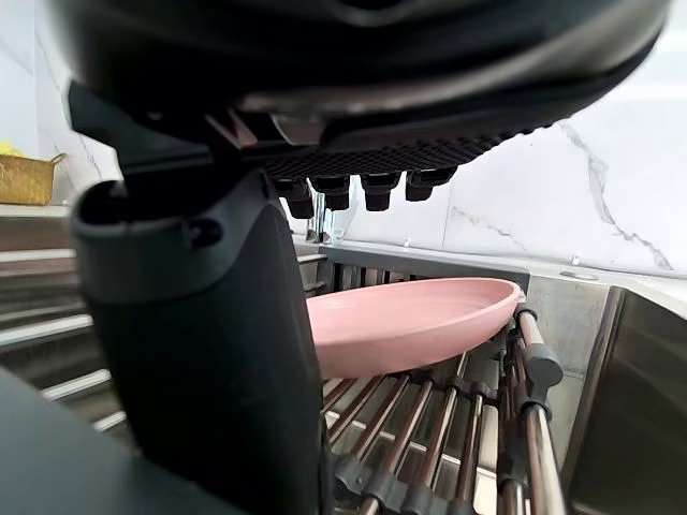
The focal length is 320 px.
- which farther the spot at pixel [52, 324] or the spot at pixel [526, 259]: the spot at pixel [526, 259]
- the spot at pixel [576, 266] z distance from camera: 16 inches
- the spot at pixel [247, 144] depth estimate: 2 inches
